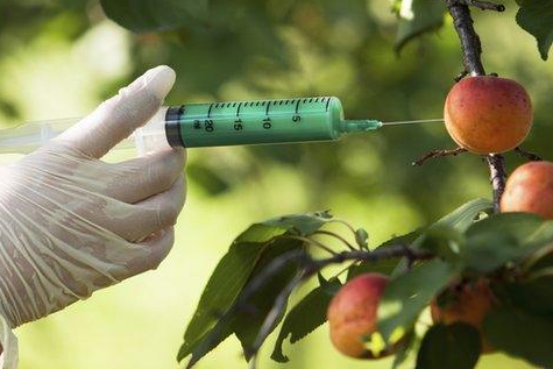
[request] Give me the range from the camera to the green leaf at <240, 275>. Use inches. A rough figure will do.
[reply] The green leaf at <240, 275> sits about 31 in away.
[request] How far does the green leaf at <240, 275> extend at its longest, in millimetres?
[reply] close to 84 mm
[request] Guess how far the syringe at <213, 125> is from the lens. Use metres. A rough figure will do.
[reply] Roughly 0.91 m.
